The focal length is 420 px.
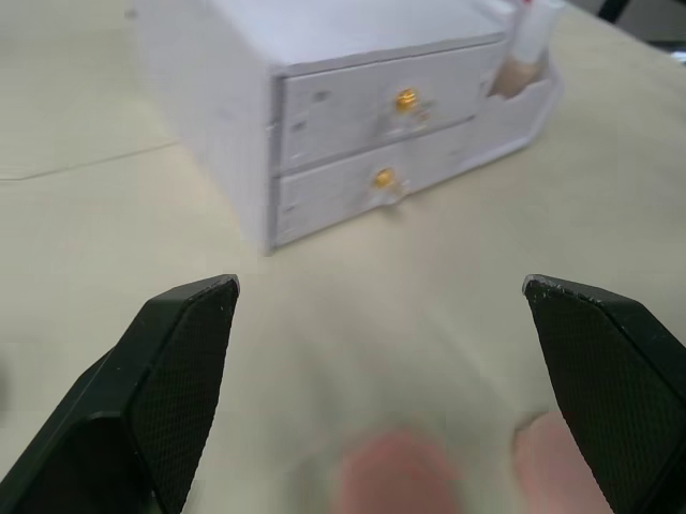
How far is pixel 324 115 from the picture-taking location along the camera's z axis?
0.206m

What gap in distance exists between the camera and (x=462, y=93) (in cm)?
26.0

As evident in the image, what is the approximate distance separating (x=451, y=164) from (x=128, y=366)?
11.48 inches

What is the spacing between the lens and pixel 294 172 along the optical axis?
22.2 cm

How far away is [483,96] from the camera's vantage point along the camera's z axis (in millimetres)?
277

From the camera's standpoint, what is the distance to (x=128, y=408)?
0.180ft

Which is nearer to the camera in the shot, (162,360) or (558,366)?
(162,360)

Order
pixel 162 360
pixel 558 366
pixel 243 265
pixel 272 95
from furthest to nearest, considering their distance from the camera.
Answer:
pixel 243 265, pixel 272 95, pixel 558 366, pixel 162 360

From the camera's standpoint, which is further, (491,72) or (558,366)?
(491,72)

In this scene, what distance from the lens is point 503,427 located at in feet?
0.677

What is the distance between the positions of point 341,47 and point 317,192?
0.079 m

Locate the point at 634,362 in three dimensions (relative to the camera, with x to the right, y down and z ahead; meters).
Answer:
(0.045, 0.017, 0.064)

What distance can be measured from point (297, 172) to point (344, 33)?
0.237 feet

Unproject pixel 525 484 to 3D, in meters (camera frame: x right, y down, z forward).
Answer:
(0.083, 0.104, 0.188)

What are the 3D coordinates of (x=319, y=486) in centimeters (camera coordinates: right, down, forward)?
(-0.9, 9.7, 17.4)

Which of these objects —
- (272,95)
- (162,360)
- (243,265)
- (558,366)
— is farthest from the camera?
(243,265)

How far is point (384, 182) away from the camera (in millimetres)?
276

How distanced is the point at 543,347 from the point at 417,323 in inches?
5.89

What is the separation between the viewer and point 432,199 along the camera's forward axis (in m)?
0.316

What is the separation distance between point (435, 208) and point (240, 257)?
0.477ft

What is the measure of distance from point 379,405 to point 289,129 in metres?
0.140

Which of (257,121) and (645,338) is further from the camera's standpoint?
(257,121)

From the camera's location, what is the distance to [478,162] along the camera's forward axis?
342 millimetres
